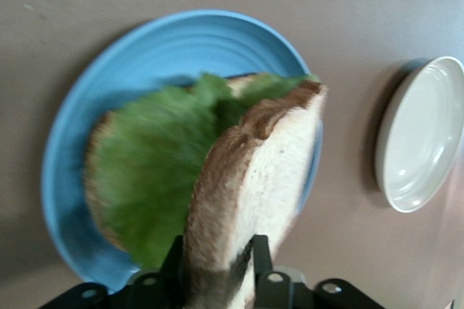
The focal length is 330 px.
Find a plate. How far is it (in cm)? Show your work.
Location: (421, 130)
Edges: (395, 208), (446, 56)
Size in pixels = √((446 - 395)² + (208 - 56)²) = 160 px
True size ≈ 19.3 cm
Depth = focal length · true size / size in pixels = 330 · 19.3 / 160 = 39.8 cm
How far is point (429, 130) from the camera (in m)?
0.444
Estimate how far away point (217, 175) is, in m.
0.119
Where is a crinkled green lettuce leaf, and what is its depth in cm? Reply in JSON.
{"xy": [150, 160], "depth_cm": 18.3}
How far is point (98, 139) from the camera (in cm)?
17.5
